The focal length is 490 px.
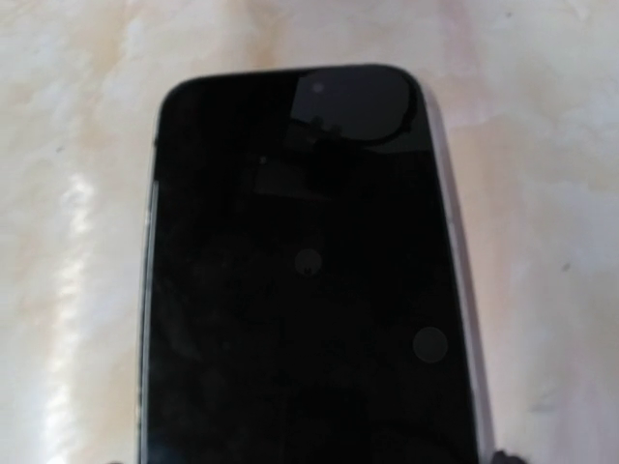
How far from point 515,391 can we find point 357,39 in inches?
4.29

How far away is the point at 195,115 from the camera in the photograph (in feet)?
0.40

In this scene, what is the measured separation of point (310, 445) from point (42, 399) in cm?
6.3

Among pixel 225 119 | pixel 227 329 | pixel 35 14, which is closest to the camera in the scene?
pixel 227 329

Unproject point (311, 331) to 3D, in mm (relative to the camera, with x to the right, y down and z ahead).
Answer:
(1, 20, 101)

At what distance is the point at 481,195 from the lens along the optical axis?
0.12 meters

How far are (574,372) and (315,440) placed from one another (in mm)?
64

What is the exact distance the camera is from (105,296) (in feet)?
0.37

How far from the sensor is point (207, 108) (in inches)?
4.86

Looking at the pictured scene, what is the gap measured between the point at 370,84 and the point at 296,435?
8.7cm

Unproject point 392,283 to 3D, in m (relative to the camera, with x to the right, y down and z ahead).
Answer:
(0.019, 0.011, 0.104)

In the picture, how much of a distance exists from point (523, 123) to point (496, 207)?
3.0 centimetres

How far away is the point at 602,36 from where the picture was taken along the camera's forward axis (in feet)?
0.49

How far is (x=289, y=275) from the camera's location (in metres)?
0.11

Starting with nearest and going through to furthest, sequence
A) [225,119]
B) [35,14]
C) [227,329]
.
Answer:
[227,329] < [225,119] < [35,14]

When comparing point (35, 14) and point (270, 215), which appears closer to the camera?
point (270, 215)

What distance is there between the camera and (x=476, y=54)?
5.67 inches

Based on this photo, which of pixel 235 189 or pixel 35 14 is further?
pixel 35 14

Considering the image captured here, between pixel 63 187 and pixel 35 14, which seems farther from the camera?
pixel 35 14

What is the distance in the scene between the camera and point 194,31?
146 millimetres

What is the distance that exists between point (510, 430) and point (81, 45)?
163 mm

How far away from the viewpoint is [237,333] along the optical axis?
10.1cm

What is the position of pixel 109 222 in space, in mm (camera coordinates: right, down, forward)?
(-50, -2, 121)
